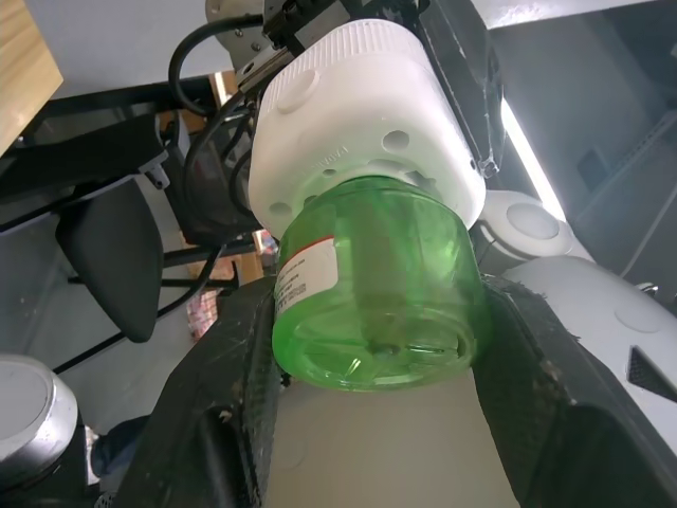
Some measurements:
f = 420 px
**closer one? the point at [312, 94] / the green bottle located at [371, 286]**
green bottle located at [371, 286]

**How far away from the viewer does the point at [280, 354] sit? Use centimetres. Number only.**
7.9

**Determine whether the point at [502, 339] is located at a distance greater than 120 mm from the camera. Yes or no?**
no

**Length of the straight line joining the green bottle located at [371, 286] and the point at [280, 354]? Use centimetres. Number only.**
2.4

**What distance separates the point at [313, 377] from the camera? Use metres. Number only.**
0.086

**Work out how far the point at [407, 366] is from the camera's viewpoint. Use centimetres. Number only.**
8.3

